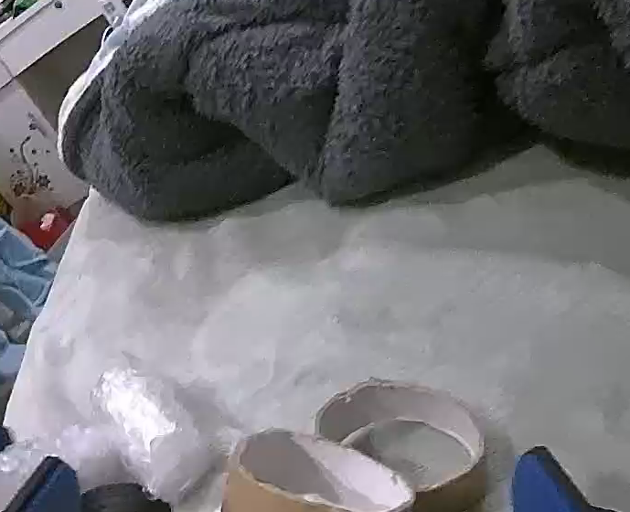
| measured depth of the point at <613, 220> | 215 millimetres |
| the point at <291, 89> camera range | 295 millimetres |
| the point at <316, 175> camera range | 310 millimetres |
